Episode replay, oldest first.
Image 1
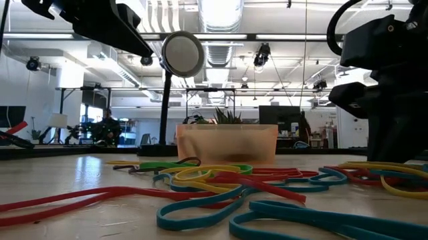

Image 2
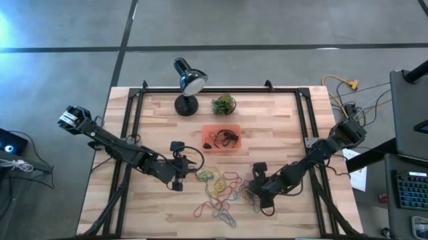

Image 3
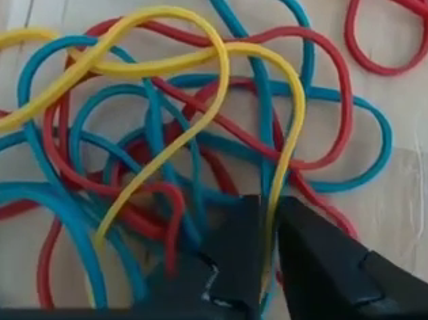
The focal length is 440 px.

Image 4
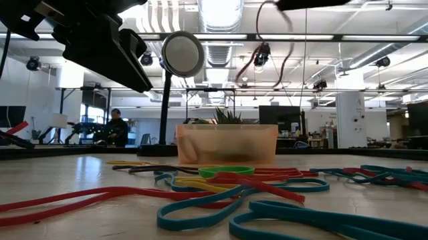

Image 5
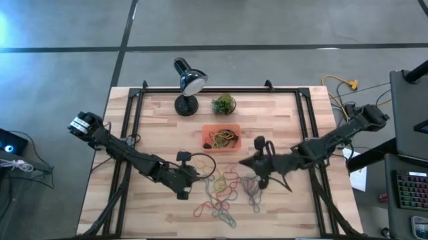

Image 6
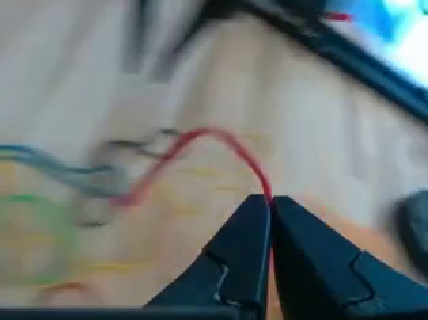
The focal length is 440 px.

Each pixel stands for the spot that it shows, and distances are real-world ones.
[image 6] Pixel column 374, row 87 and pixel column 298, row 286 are 64.4 cm apart.
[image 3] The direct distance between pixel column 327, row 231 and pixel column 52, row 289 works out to 6.7 cm.
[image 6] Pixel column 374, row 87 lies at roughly 66.8 cm from the camera.
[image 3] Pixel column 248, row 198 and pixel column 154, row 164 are 2.3 cm apart.
